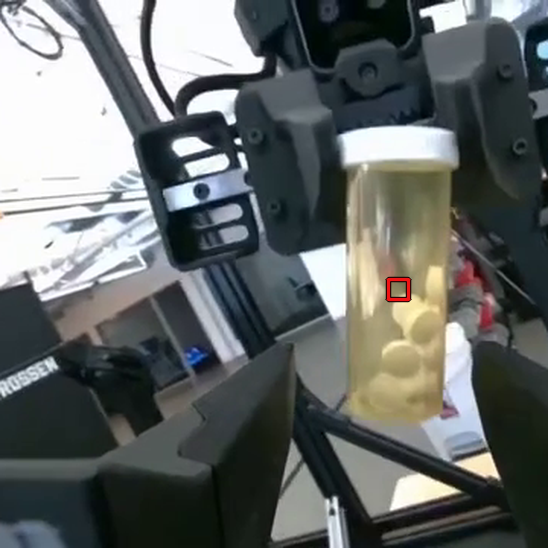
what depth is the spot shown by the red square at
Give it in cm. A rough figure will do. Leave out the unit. 10
